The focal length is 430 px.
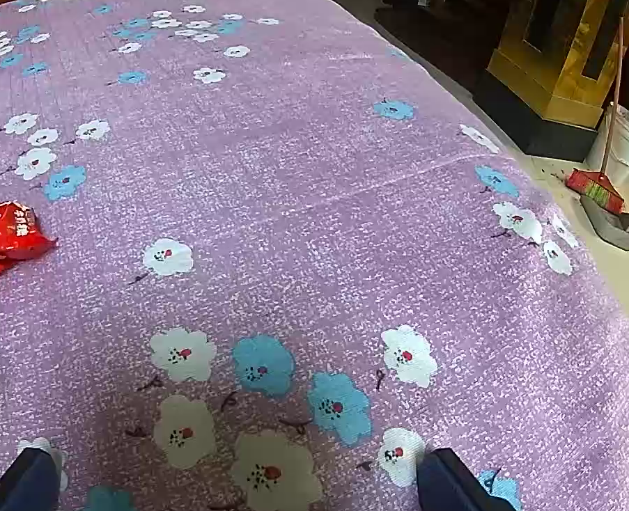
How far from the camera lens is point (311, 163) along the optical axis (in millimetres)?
192

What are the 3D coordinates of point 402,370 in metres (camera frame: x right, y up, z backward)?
(0.028, -0.034, -0.128)

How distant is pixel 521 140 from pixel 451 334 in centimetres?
198.0

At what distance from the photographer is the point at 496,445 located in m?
0.114

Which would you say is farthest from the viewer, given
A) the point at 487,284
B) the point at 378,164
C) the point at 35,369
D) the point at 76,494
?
the point at 378,164

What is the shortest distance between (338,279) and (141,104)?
0.157 meters

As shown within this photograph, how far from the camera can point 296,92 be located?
0.237m

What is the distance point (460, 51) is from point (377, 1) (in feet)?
4.473

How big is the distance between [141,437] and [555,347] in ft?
0.469

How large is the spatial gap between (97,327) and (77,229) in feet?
0.166

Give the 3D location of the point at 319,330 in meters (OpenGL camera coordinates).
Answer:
(0.002, -0.023, -0.133)

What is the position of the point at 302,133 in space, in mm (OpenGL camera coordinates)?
(-4, 61, -209)

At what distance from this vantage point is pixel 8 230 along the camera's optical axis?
0.426 ft

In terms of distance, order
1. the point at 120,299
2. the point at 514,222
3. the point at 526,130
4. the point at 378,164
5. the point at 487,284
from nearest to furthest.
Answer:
the point at 120,299, the point at 487,284, the point at 514,222, the point at 378,164, the point at 526,130

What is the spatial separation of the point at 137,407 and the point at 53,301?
53 mm

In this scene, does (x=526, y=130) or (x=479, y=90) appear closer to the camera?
(x=526, y=130)

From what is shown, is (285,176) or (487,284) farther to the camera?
(285,176)

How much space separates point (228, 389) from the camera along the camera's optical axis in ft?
0.379

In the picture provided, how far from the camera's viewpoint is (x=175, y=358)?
0.395 feet

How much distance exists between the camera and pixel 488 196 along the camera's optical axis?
188 millimetres

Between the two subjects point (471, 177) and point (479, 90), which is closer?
point (471, 177)

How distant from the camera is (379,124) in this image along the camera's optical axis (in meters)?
0.222

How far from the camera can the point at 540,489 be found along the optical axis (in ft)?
0.343
